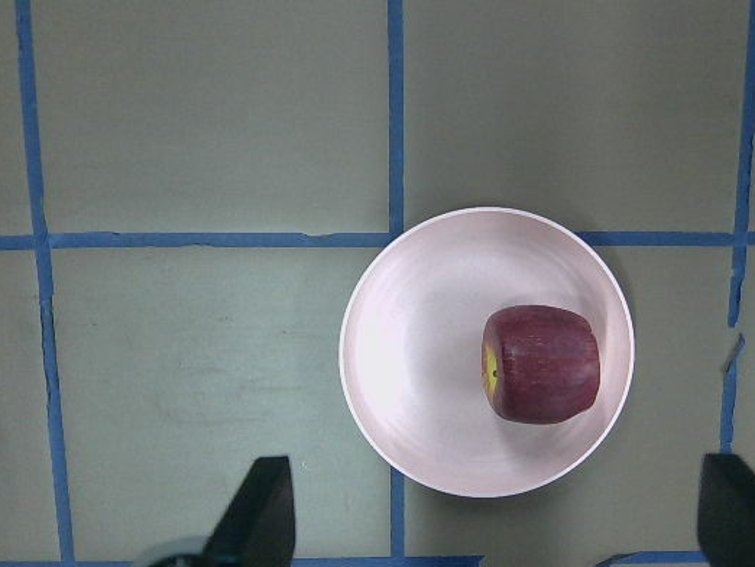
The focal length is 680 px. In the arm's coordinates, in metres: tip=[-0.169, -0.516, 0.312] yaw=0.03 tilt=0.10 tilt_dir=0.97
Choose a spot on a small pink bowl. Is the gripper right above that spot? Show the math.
Small pink bowl: pixel (423, 304)
Going straight down, the gripper lands at: (448, 309)
Error right in the image: about -0.018 m
Error up in the image: about 0.005 m
Image right, in the arm's axes = (cos(yaw), sin(yaw)) = (cos(0.03), sin(0.03)) = (1.000, 0.030)
Image up, in the arm's axes = (-sin(yaw), cos(yaw)) = (-0.030, 1.000)
Move = error right * image right + error up * image up = -0.018 * (1.000, 0.030) + 0.005 * (-0.030, 1.000) = (-0.018, 0.004) m
Target = tip + move = (-0.169, -0.516) + (-0.018, 0.004) = (-0.187, -0.512) m
Length of the move = sqrt((-0.018)^2 + 0.004^2) = 0.018 m
Lined up (within 0.02 m)? 0.018 < 0.02, so yes
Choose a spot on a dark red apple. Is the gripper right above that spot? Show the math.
Dark red apple: pixel (541, 363)
Going straight down, the gripper lands at: (448, 309)
Error right in the image: about 0.051 m
Error up in the image: about -0.024 m
Image right, in the arm's axes = (cos(yaw), sin(yaw)) = (cos(0.03), sin(0.03)) = (1.000, 0.030)
Image up, in the arm's axes = (-sin(yaw), cos(yaw)) = (-0.030, 1.000)
Move = error right * image right + error up * image up = 0.051 * (1.000, 0.030) + (-0.024) * (-0.030, 1.000) = (0.052, -0.022) m
Target = tip + move = (-0.169, -0.516) + (0.052, -0.022) = (-0.117, -0.538) m
Length of the move = sqrt(0.052^2 + (-0.022)^2) = 0.056 m
Lined up (within 0.02 m)? 0.056 >= 0.02, so no
